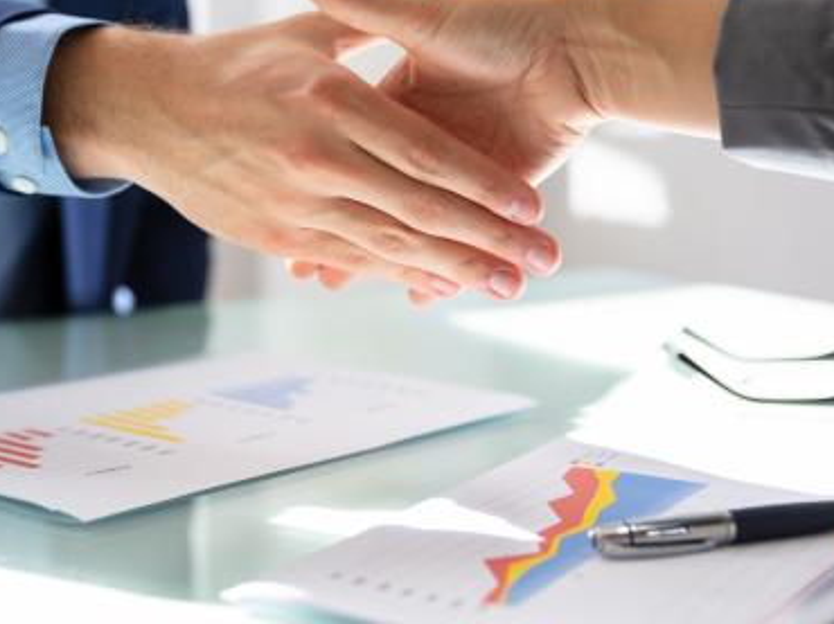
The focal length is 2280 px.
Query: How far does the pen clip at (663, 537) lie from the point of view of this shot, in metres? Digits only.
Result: 0.793
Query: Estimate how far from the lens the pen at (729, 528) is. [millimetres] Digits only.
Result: 796
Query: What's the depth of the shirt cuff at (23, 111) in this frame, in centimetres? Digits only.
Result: 99.7
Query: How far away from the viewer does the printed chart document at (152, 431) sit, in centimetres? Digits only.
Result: 96.7
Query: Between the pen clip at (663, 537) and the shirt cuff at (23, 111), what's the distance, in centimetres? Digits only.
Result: 35.9
